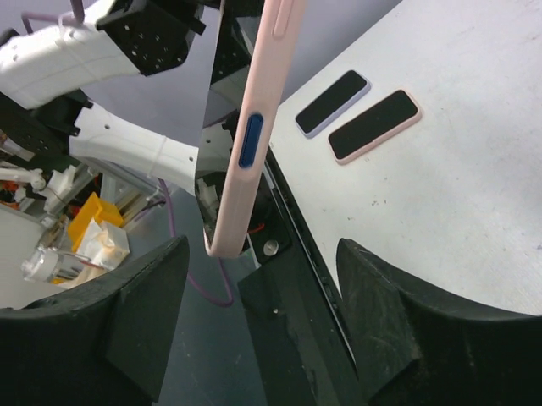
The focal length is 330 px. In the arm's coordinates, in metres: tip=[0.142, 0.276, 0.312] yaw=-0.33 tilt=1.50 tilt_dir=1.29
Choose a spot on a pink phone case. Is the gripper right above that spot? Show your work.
Pink phone case: pixel (281, 14)
Going straight down, the gripper lands at: (262, 243)
Offset right in the picture ~ 0.056 m
Offset up in the picture ~ 0.029 m
Picture right, in the arm's axes = (cos(yaw), sin(yaw)) = (cos(-0.33), sin(-0.33)) = (0.946, -0.324)
Picture up, in the arm's axes = (-sin(yaw), cos(yaw)) = (0.324, 0.946)
Move = offset right * picture right + offset up * picture up = 0.056 * (0.946, -0.324) + 0.029 * (0.324, 0.946) = (0.062, 0.009) m
Target = tip + move = (0.142, 0.276) + (0.062, 0.009) = (0.204, 0.285) m
Length of the move = sqrt(0.062**2 + 0.009**2) = 0.063 m
Lined up (within 0.02 m)? 0.063 >= 0.02, so no
